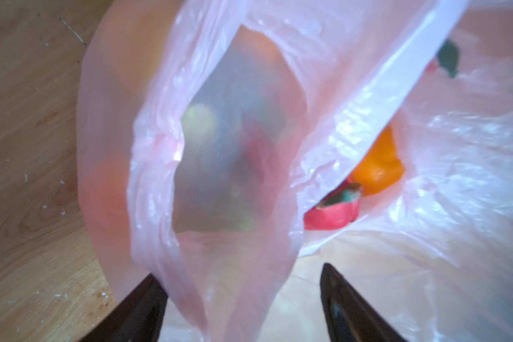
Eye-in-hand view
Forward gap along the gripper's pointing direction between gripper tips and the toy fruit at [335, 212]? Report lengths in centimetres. 3.8
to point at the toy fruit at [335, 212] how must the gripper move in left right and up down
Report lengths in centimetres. 6.1 to the right and 0.5 up
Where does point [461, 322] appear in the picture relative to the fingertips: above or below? below
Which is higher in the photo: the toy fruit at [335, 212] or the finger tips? the toy fruit at [335, 212]
